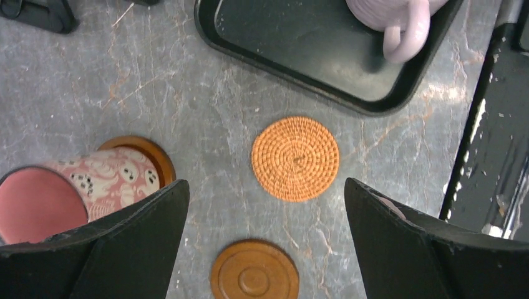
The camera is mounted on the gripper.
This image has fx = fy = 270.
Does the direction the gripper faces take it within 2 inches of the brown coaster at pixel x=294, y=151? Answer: no
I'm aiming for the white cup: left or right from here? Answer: right
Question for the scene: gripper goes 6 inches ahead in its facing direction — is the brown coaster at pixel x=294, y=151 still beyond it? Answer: no
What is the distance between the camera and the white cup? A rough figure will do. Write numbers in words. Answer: ten inches
